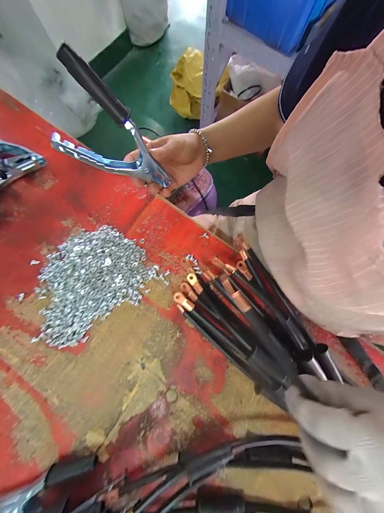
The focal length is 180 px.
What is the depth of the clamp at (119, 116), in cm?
20.6
